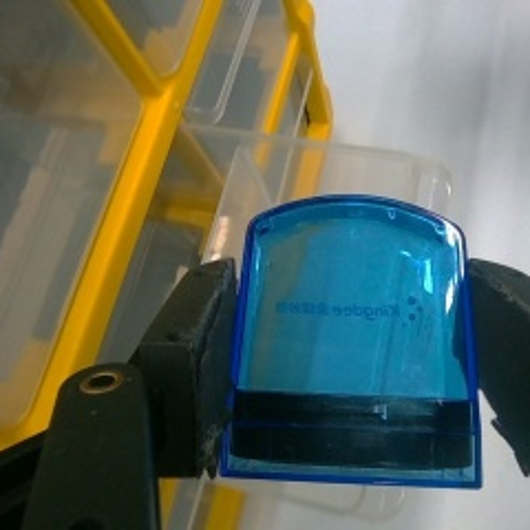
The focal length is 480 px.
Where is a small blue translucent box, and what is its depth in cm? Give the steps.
Position in the image: (356, 396)
Edge pixels: (350, 482), (363, 197)
Size in the image = sqrt((363 - 350)^2 + (482 - 197)^2) = 285 px
True size: about 5.1 cm
Distance from the camera = focal length * true size / size in the image = 480 * 5.1 / 285 = 8.6 cm
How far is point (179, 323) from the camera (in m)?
0.07
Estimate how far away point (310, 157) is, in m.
0.18
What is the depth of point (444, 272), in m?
0.09
